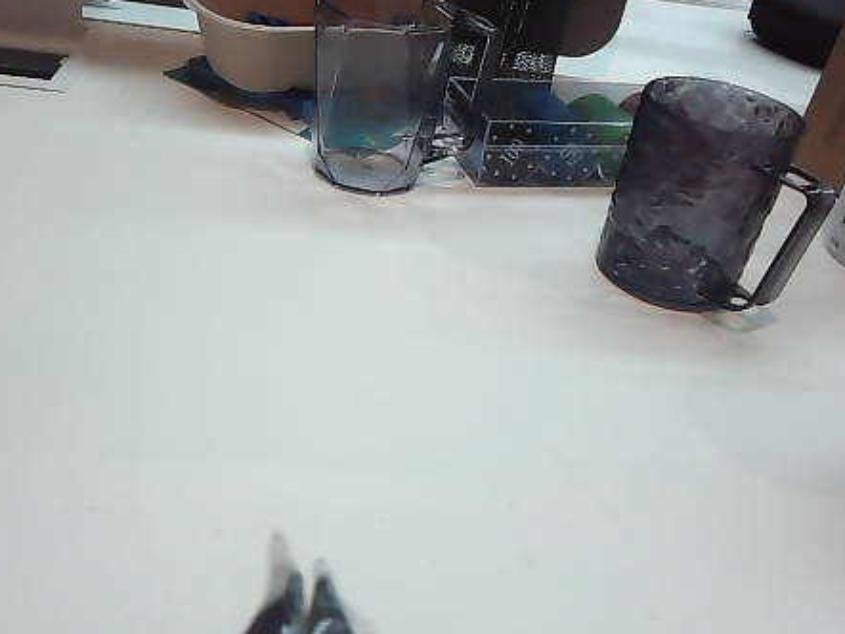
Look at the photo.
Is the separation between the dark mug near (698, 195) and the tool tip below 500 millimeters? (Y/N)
Y
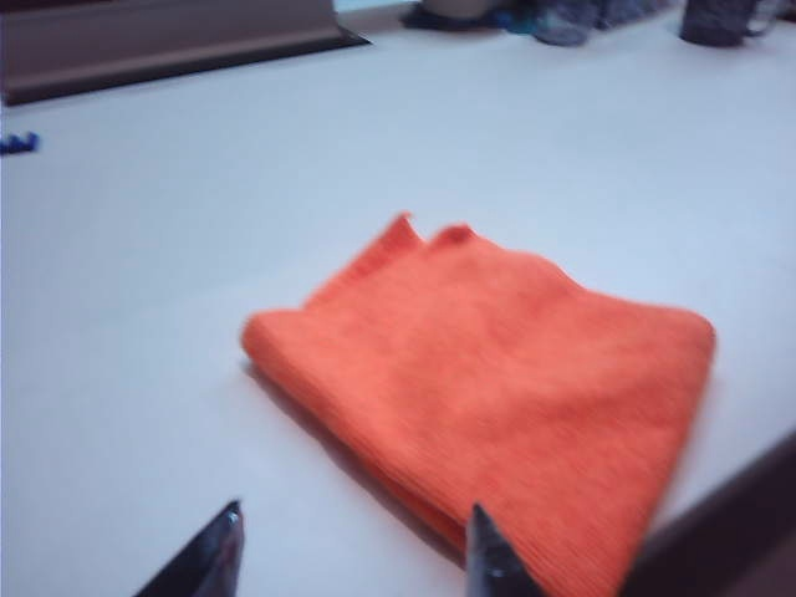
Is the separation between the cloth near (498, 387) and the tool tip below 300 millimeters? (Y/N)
Y
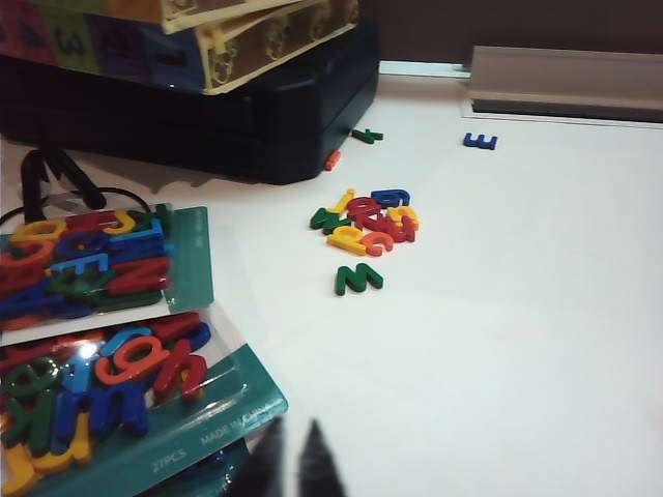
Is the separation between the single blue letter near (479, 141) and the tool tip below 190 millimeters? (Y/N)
N
